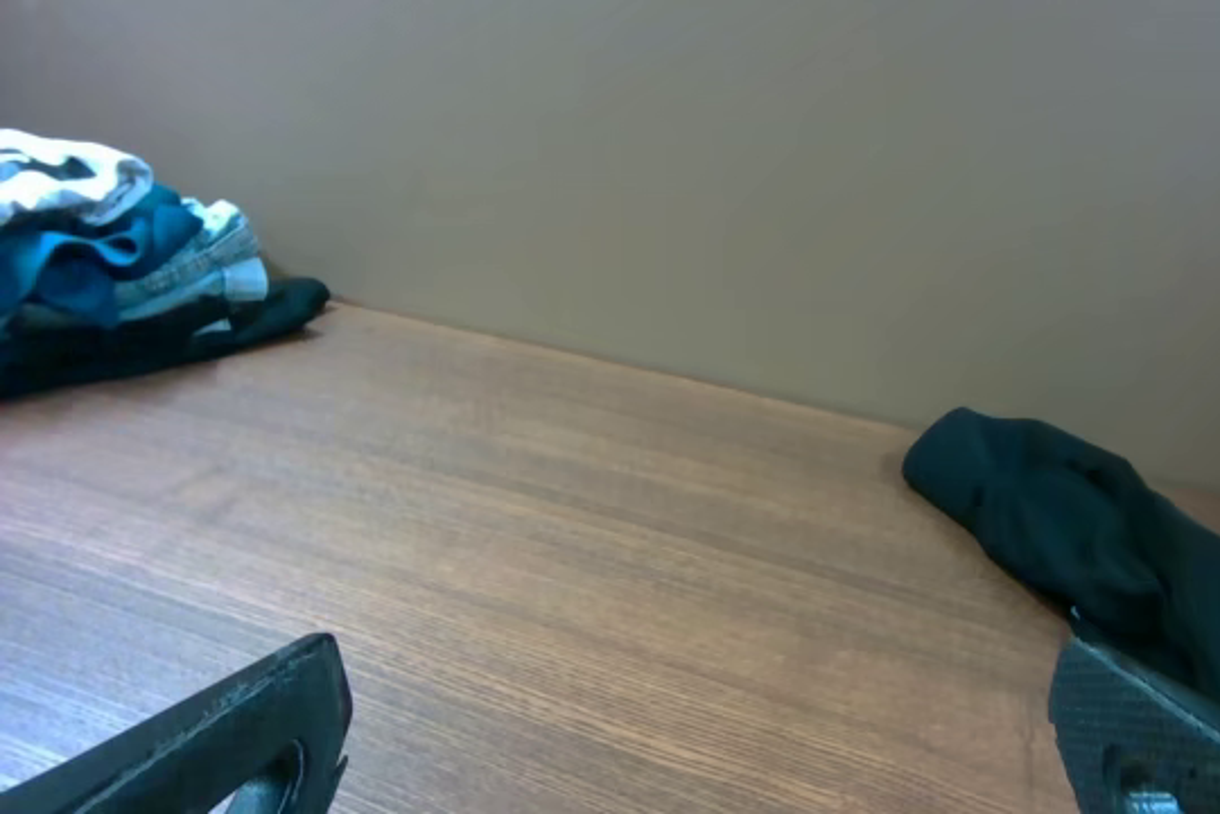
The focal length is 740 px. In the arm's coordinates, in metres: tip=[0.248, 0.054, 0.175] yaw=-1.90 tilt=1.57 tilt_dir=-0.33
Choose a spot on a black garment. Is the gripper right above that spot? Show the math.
Black garment: at (1166, 591)
Going straight down, the gripper lands: below the picture
Gap right in the picture ~ 0.248 m
Gap up in the picture ~ 0.225 m
Picture right, in the arm's axes = (cos(yaw), sin(yaw)) = (cos(-1.90), sin(-1.90)) = (-0.323, -0.946)
Picture up, in the arm's axes = (-sin(yaw), cos(yaw)) = (0.946, -0.323)
Move = gap right * picture right + gap up * picture up = 0.248 * (-0.323, -0.946) + 0.225 * (0.946, -0.323) = (0.133, -0.307) m
Goal = tip + move = (0.248, 0.054) + (0.133, -0.307) = (0.381, -0.253) m
Length of the move = sqrt(0.133**2 + (-0.307)**2) = 0.335 m
Lined up (within 0.02 m)? 0.335 >= 0.02, so no
